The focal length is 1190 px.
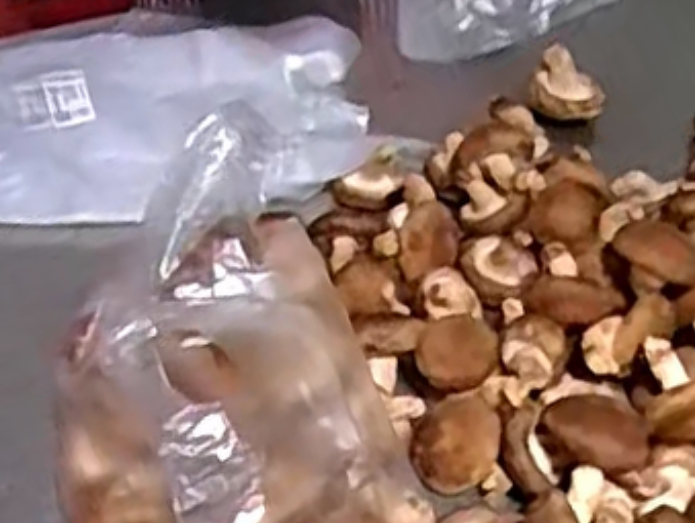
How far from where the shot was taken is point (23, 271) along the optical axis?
79.7cm

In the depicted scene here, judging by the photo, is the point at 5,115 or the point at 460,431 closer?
the point at 460,431

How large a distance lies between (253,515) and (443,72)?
496mm

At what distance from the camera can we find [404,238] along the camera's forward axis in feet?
2.499

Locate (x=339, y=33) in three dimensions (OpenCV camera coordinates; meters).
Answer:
(-0.006, -0.183, 0.963)

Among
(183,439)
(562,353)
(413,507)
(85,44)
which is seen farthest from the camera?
(85,44)

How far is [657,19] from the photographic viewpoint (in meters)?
1.026

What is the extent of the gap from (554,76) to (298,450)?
0.414m

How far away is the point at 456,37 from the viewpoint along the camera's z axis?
35.89 inches

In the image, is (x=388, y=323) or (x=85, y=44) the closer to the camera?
(x=388, y=323)

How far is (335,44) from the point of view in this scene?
95.8 cm

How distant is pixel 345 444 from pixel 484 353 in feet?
0.404

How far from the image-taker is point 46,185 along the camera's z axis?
83.5 cm

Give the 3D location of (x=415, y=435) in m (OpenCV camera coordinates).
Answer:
(0.039, 0.099, 0.678)

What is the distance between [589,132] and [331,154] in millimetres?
208

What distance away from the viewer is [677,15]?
1.049 meters

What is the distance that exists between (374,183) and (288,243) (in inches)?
5.09

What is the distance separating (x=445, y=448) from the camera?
2.143 feet

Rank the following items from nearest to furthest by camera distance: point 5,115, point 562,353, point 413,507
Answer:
point 413,507 → point 562,353 → point 5,115

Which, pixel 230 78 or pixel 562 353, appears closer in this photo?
pixel 562 353

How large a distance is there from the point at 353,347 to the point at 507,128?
0.216 meters

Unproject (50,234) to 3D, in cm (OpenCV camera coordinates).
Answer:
(-20.2, -1.8, 81.8)

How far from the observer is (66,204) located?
2.718 ft
